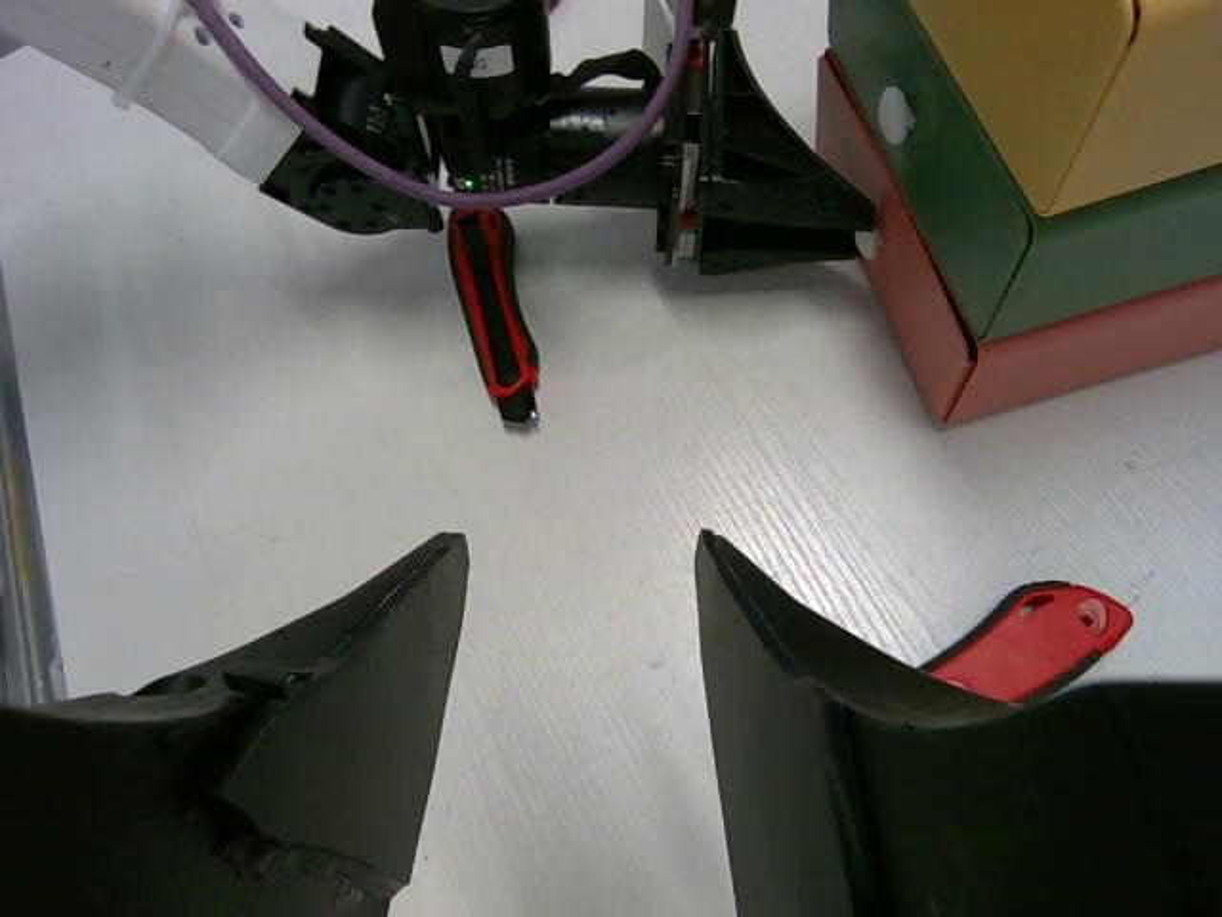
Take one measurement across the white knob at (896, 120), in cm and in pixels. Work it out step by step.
Real span ≈ 2.2 cm
Opposite edges: (886, 89), (903, 140)
Span in pixels = √((903 − 886)² + (140 − 89)²) = 54 px
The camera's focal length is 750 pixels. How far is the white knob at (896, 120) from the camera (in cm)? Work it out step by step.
Distance from the camera = focal length × real span ÷ span in pixels = 750 × 2.2 ÷ 54 = 30.6 cm
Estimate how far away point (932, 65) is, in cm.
25.9
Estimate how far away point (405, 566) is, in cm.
12.5
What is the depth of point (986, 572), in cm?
33.1
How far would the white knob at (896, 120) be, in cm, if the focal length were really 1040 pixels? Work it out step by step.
Distance from the camera = focal length × real span ÷ span in pixels = 1040 × 2.2 ÷ 54 = 42.4 cm
